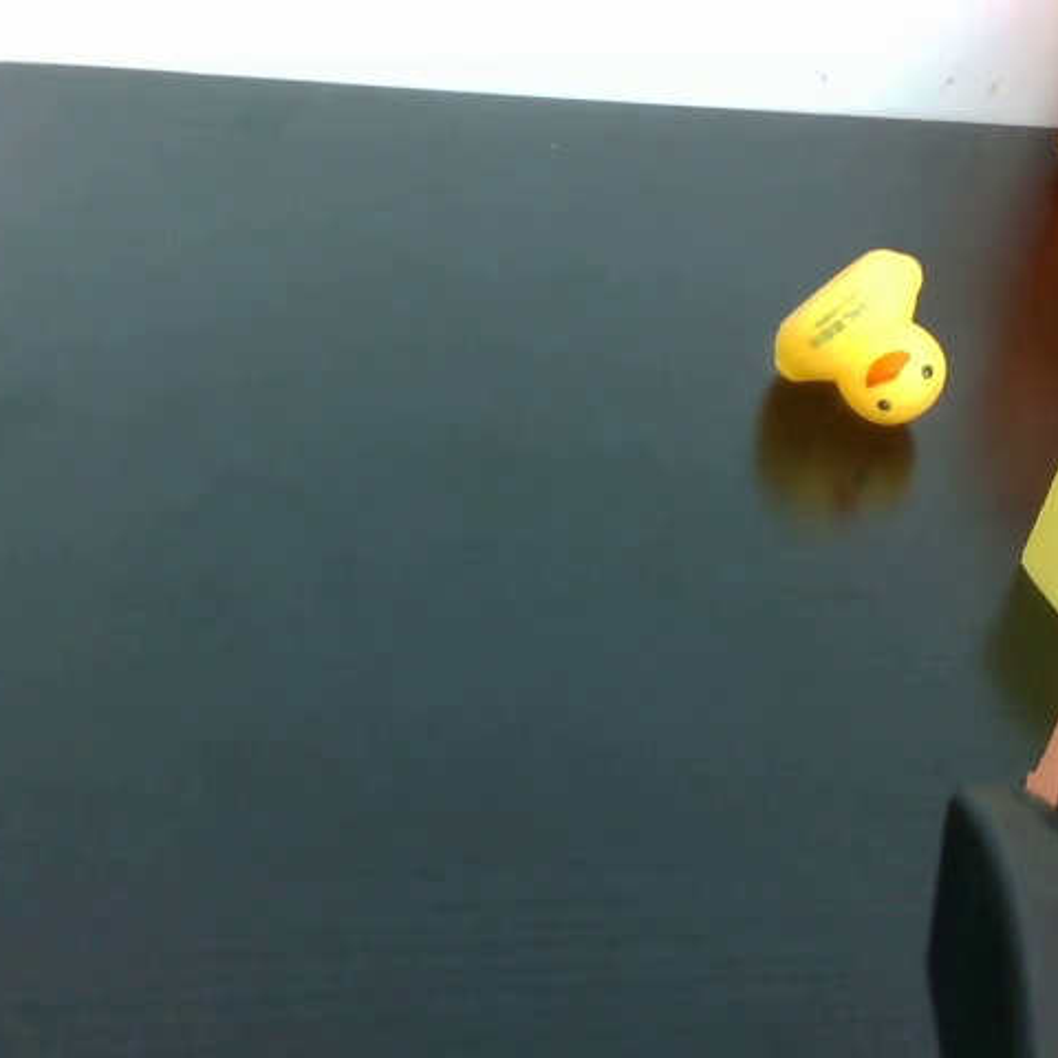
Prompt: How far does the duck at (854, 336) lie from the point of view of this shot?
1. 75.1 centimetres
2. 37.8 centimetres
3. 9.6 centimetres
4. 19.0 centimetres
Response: 2.

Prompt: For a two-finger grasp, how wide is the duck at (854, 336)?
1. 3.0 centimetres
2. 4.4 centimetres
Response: 2.

